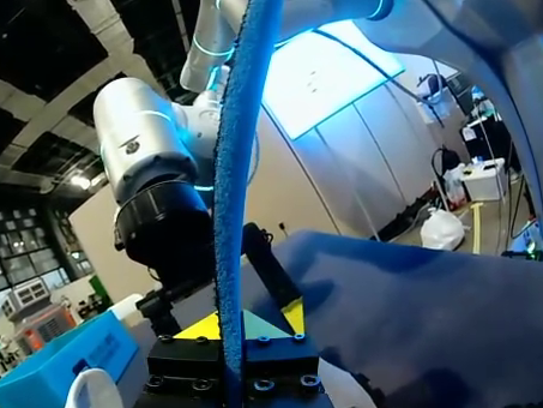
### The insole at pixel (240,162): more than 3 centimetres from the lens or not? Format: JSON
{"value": true}

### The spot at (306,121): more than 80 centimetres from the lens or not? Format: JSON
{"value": true}

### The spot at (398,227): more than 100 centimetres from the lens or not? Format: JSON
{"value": true}

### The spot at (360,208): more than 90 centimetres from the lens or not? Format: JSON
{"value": true}

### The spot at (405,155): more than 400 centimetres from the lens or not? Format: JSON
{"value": false}

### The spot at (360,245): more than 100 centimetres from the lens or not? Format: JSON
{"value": false}

